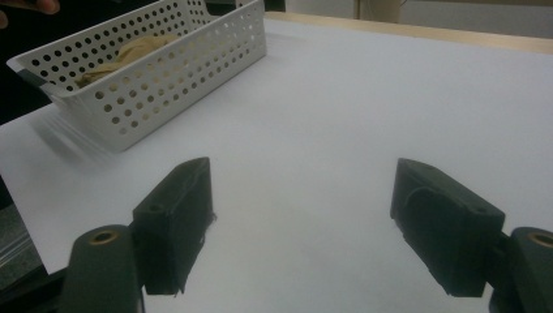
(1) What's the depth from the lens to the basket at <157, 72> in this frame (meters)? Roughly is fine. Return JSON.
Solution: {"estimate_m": 0.32}
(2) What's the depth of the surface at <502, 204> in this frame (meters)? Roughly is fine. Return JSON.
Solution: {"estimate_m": 0.20}
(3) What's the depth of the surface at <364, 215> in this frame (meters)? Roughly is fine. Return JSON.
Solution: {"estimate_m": 0.21}
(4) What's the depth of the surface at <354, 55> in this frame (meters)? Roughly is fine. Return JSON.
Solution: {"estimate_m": 0.41}
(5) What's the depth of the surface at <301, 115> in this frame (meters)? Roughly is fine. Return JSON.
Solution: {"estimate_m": 0.32}
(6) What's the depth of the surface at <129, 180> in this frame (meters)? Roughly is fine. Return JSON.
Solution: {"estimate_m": 0.29}
